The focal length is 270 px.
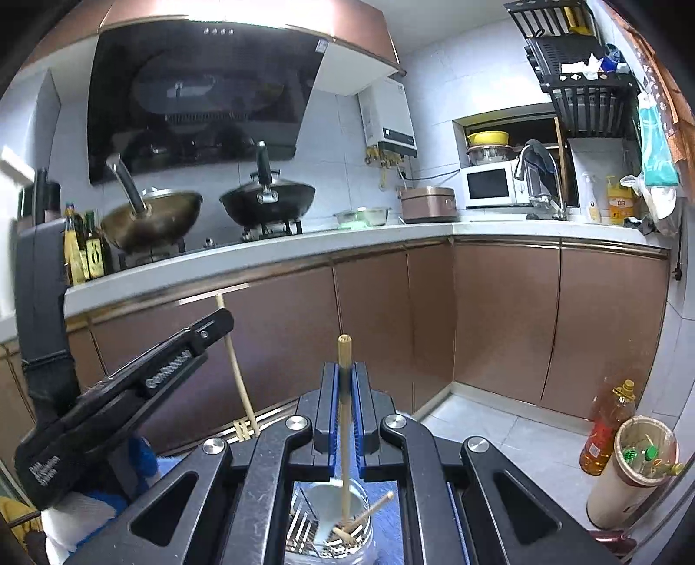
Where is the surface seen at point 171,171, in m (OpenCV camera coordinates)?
(-0.681, -0.518, 0.805)

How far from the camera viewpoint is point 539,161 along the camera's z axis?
833 mm

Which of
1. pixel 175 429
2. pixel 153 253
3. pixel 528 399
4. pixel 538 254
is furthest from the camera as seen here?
pixel 528 399

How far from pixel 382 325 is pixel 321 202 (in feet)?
2.52

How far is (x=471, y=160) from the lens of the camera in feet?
4.43

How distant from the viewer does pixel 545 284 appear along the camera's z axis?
731 millimetres

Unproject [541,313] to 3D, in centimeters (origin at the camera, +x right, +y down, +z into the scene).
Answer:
(70.9, 3.9, 76.3)

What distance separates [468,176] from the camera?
1319 millimetres

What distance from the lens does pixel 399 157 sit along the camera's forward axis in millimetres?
1471

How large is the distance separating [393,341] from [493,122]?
149.7 centimetres

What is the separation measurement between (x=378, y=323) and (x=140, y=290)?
2.043 feet

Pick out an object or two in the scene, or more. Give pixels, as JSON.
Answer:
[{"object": "oil bottle", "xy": [606, 430]}, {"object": "clear utensil holder", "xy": [330, 526]}, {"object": "cup-like bin", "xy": [634, 470]}]

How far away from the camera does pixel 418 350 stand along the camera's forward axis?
0.94 meters

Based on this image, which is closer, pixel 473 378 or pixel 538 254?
pixel 538 254

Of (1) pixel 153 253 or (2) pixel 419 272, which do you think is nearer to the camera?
(1) pixel 153 253

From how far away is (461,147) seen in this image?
4.368ft

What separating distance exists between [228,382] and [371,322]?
422mm

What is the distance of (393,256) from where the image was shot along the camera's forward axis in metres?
0.78
